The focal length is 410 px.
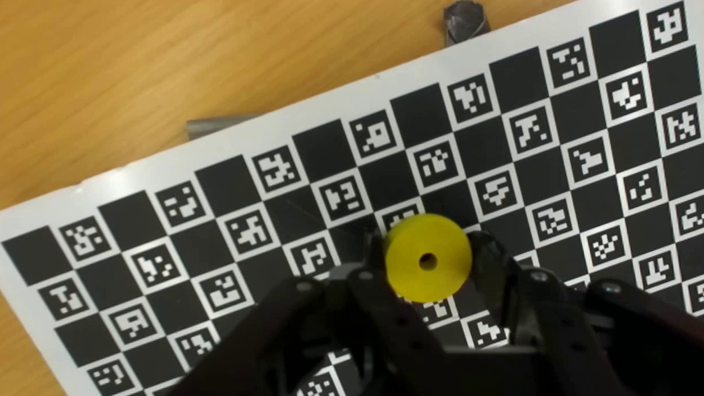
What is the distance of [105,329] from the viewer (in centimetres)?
17.1

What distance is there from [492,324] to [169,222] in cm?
14.5

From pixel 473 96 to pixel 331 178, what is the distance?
0.064 meters

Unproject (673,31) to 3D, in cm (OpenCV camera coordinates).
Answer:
(12.6, -6.5, 16.1)

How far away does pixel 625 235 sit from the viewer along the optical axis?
7.06 inches

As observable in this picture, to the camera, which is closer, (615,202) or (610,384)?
(610,384)

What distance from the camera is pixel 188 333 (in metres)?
0.174

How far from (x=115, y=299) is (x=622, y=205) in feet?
0.708

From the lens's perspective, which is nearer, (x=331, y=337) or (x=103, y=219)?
(x=331, y=337)

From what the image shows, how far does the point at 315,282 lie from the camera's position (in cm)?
12.0

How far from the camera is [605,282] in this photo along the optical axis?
0.120 m

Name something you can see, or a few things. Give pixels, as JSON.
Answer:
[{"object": "yellow ring", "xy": [425, 234]}]

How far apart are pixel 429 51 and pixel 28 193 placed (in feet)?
0.571

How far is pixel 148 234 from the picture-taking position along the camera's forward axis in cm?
16.2

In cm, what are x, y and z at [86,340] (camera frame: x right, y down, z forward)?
(-11.0, 5.9, 17.1)

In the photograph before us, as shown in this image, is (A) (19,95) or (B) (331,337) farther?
(A) (19,95)

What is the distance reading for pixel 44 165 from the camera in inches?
6.63

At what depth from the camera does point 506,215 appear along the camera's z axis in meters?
0.173
